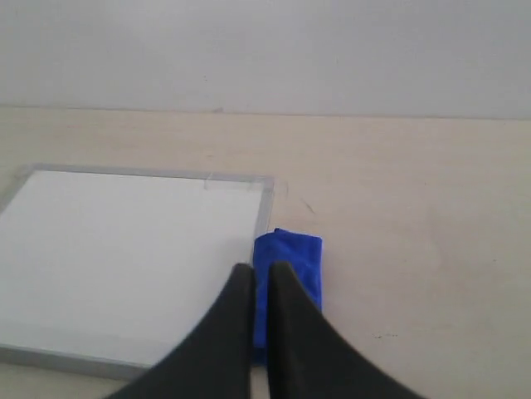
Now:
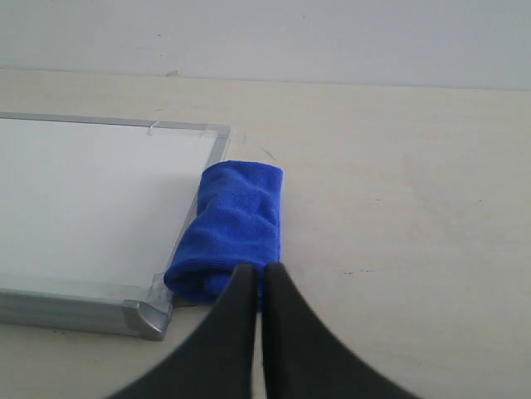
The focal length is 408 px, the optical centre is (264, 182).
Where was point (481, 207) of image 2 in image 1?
[494, 266]
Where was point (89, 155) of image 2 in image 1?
[159, 213]
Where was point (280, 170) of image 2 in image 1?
[320, 239]
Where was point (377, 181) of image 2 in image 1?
[404, 238]
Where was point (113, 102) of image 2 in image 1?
[170, 149]
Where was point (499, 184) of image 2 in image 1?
[514, 240]
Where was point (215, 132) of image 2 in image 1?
[261, 185]
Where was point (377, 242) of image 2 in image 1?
[402, 305]
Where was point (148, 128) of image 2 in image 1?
[203, 181]
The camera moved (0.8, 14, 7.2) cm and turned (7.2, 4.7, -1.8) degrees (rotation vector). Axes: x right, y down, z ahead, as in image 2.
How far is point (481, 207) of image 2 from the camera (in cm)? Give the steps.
Same point in image 1: (494, 266)
Lens distortion: small
With the camera's turn undone = (494, 266) rotated by (-7.2, -4.7, 1.8) degrees = (455, 323)
Disparity in y = 323 - 207 = 116 px
Pixels from centre = 323 - 182 = 141 px
Depth = (focal length × move down - pixels from centre × move ahead) / disparity = (408 × 14 - 141 × 7.2) / 116 = (5712 - 1015.2) / 116 = 4696.8 / 116 = 40.5 cm
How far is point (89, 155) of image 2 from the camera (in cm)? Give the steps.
Same point in image 1: (159, 213)
Lens distortion: small
With the camera's turn undone = (159, 213) rotated by (-7.2, -4.7, 1.8) degrees = (118, 263)
Disparity in y = 263 - 155 = 108 px
Pixels from centre = 263 - 182 = 81 px
Depth = (focal length × move down - pixels from centre × move ahead) / disparity = (408 × 14 - 81 × 7.2) / 108 = (5712 - 583.2) / 108 = 5128.8 / 108 = 47.5 cm
